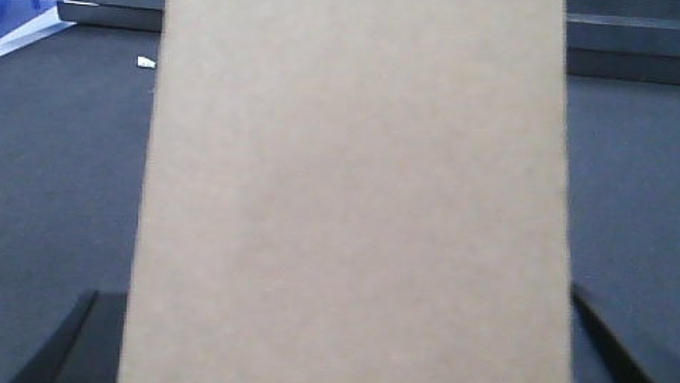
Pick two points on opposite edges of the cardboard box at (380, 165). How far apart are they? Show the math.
Actual size ≈ 4.9 cm
Opposite edges: (147, 165), (566, 165)
Size in pixels = 566 − 147 = 419 px
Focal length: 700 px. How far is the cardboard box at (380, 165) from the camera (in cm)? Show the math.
Distance = focal length × actual size / size in pixels = 700 × 4.9 / 419 = 8.2 cm
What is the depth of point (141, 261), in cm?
8.3
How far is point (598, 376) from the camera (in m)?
0.091
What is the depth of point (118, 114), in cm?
96.2
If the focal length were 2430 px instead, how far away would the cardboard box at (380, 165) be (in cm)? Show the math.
Distance = focal length × actual size / size in pixels = 2430 × 4.9 / 419 = 28.4 cm
